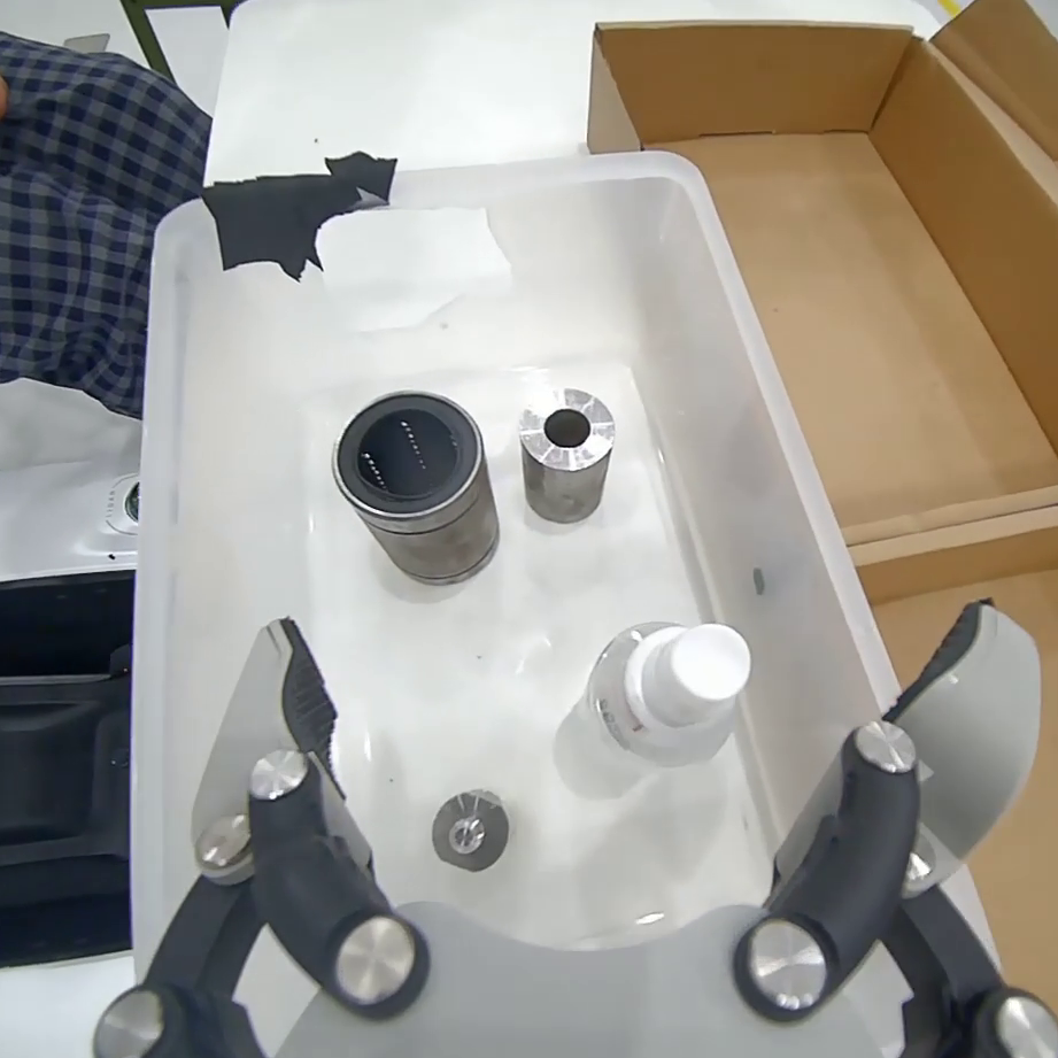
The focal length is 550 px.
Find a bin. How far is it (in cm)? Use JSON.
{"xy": [157, 460], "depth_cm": 15.1}
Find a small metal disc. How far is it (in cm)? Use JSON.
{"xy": [473, 831], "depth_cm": 17.6}
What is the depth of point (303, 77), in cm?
35.2
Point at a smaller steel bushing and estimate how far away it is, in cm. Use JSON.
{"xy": [565, 455], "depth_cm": 21.3}
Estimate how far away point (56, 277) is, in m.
0.413
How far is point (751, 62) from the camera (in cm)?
31.0
